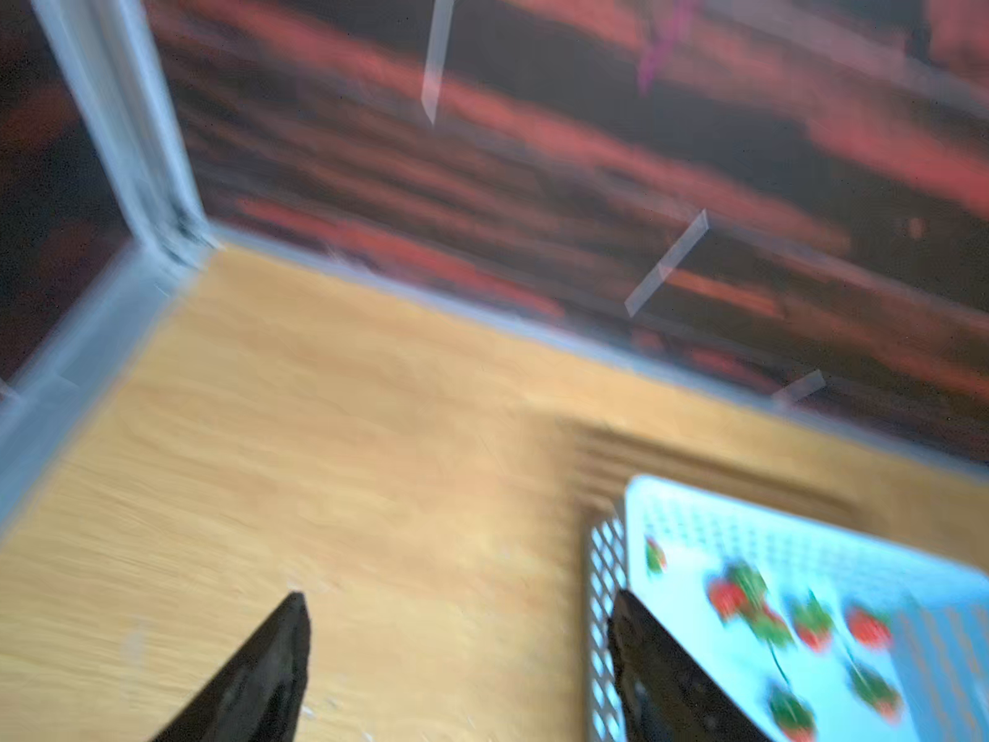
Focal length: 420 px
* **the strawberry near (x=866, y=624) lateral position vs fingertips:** right: 34.8 centimetres
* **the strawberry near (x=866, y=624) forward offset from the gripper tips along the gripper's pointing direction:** 15.3 centimetres
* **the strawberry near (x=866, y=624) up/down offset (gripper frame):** down: 23.9 centimetres
